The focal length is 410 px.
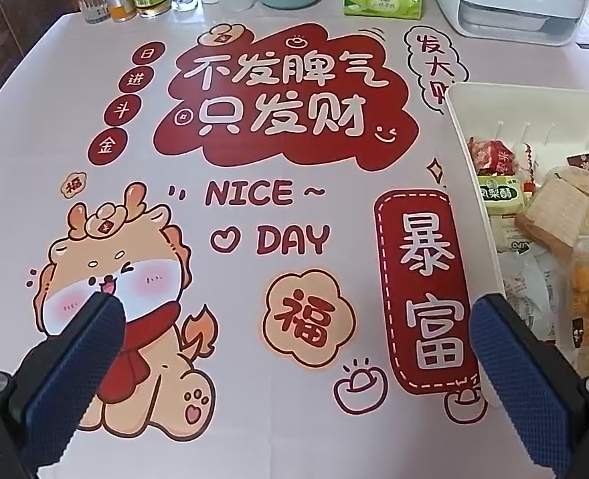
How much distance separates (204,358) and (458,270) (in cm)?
24.3

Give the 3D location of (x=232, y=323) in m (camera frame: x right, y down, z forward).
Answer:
(-0.054, 0.074, 0.356)

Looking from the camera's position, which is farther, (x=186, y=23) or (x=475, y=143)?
(x=186, y=23)

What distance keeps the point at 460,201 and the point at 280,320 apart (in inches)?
7.77

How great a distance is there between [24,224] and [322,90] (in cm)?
41.1

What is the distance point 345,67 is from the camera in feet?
1.72

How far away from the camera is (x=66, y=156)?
468mm

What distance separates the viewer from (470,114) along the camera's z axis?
402mm

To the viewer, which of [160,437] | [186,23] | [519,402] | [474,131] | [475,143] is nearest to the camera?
[519,402]

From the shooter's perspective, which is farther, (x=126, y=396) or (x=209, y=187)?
(x=209, y=187)

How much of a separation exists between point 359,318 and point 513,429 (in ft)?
0.57

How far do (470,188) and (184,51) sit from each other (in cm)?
46.9

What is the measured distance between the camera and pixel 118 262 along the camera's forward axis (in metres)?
0.39

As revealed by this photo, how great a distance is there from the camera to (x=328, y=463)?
0.29 meters

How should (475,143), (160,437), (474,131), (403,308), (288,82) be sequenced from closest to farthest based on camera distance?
(160,437), (403,308), (475,143), (474,131), (288,82)

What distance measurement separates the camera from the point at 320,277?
1.228ft

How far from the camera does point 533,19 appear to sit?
0.50 m

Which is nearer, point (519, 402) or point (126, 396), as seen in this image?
point (519, 402)

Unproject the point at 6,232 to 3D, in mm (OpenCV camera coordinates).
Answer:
(-349, 5, 412)

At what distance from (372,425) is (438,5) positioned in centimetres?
66.4

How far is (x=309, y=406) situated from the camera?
31.8 cm

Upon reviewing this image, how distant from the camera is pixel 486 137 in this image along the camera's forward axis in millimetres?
427

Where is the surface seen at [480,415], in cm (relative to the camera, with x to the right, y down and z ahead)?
(15.4, 15.3, 30.0)
